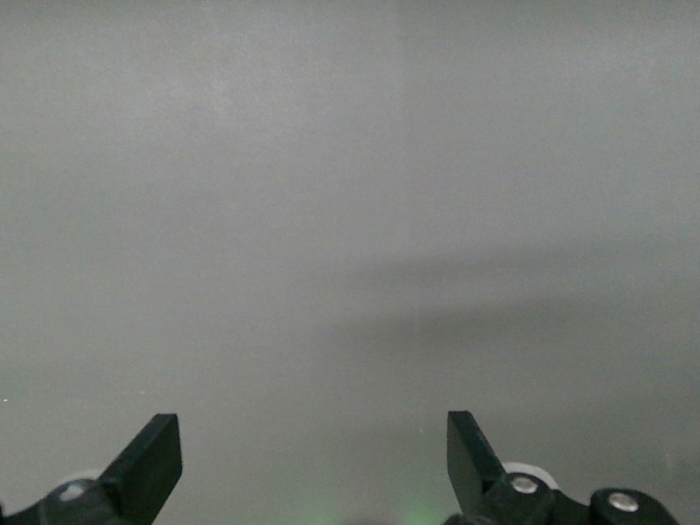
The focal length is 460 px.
- Tell me which of pixel x=485, y=447 and pixel x=695, y=480 is more distant from the lens.
- Pixel x=695, y=480.
- How far is it from pixel x=312, y=415 over to pixel x=485, y=447? Roughly is fine.
- About 534 mm.
- Of the two, pixel x=276, y=24 and pixel x=312, y=415, which one is farther back?
- Pixel x=312, y=415.
